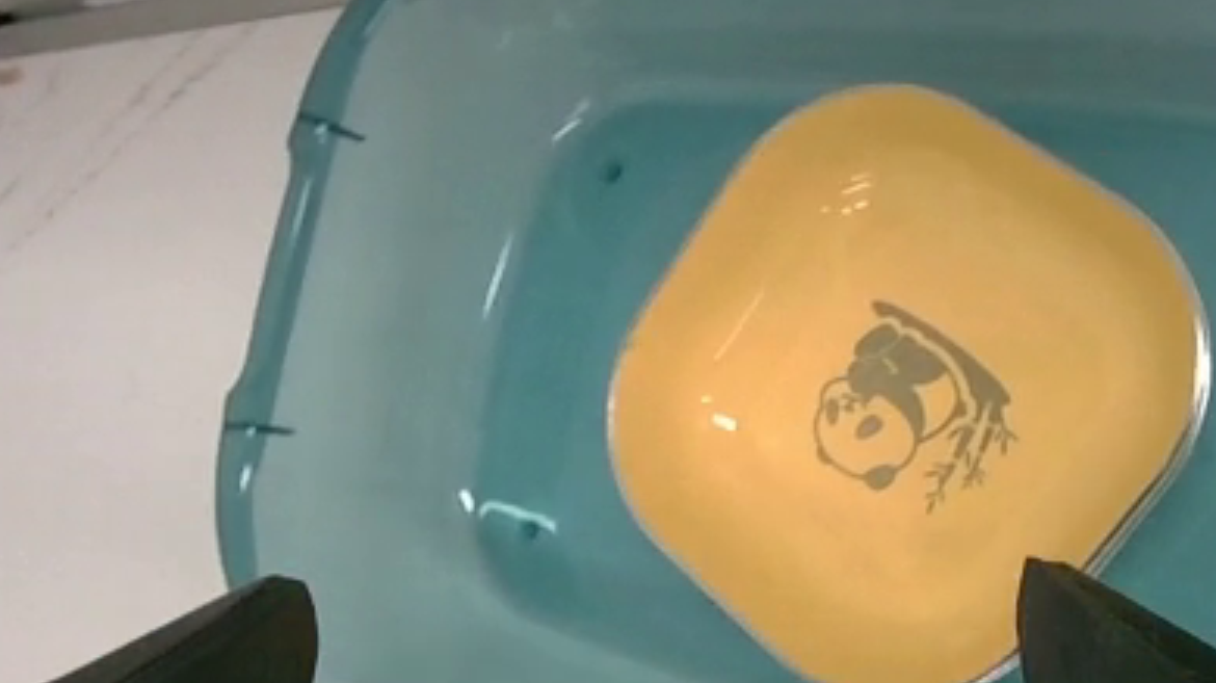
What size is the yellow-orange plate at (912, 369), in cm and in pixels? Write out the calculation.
True size ≈ 13.5 cm
Opposite edges: (733, 613), (1066, 169)
Size in pixels = √((1066 − 733)² + (613 − 169)²) = 555 px
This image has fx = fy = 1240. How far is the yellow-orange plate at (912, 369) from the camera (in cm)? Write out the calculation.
Distance from the camera = focal length × true size ÷ size in pixels = 1240 × 13.5 ÷ 555 = 30.2 cm
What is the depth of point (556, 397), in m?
0.427
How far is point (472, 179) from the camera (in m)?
0.427
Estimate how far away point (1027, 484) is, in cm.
29.6
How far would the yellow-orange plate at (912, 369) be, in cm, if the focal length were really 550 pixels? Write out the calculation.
Distance from the camera = focal length × true size ÷ size in pixels = 550 × 13.5 ÷ 555 = 13.4 cm
